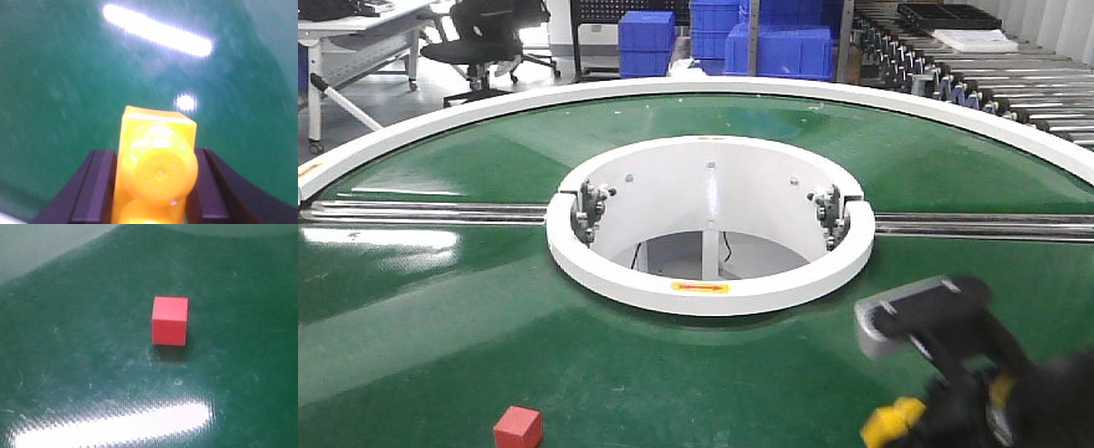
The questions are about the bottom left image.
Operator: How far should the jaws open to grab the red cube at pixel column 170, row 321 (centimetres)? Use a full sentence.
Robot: To fit around the red cube at pixel column 170, row 321, the fingers should spread 3.5 centimeters.
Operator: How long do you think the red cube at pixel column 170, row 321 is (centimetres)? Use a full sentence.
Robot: Along its longest axis, the red cube at pixel column 170, row 321 measures 5.0 centimeters.
